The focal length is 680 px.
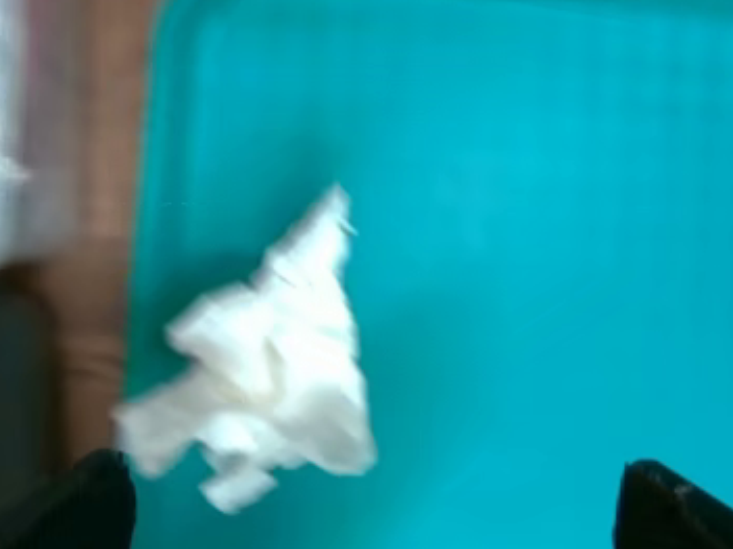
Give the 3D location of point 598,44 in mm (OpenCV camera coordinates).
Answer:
(98, -97, 281)

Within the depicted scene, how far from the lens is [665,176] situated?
28.3 centimetres

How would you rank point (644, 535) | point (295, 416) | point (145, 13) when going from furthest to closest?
point (145, 13), point (295, 416), point (644, 535)

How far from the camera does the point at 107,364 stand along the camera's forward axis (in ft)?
0.906

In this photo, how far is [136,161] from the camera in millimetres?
275

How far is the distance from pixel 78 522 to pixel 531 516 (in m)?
0.239

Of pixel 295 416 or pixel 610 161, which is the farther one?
pixel 610 161

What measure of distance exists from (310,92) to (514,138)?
3.42 inches

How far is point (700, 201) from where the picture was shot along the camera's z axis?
28.4cm

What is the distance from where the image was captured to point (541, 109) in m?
0.280

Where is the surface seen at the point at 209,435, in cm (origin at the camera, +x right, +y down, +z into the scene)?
(-5.5, 5.7, 24.3)

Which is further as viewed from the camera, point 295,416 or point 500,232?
point 500,232

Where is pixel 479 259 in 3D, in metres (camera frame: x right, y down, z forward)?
(0.047, -0.006, 0.281)

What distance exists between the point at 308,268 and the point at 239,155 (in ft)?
0.194

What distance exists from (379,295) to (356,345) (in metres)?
0.022

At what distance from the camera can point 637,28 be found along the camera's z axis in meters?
0.281

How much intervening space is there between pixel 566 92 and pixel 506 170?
0.042 meters

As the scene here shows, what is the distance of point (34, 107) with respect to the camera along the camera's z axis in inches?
10.67

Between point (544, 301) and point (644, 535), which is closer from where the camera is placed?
point (644, 535)

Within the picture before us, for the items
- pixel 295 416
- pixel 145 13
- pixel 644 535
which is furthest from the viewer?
pixel 145 13

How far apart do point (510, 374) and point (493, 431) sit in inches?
0.95

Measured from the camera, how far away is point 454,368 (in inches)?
11.08

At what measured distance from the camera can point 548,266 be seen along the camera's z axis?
282 mm
